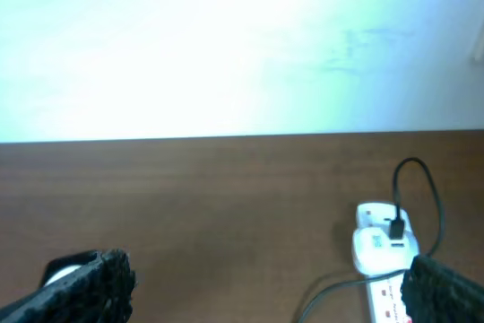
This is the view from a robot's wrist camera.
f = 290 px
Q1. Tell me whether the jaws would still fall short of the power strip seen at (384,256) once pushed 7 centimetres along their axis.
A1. Yep.

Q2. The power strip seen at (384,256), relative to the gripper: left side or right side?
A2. right

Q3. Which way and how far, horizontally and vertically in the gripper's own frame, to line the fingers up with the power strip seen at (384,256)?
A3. Right: 12.3 centimetres, down: 15.5 centimetres.

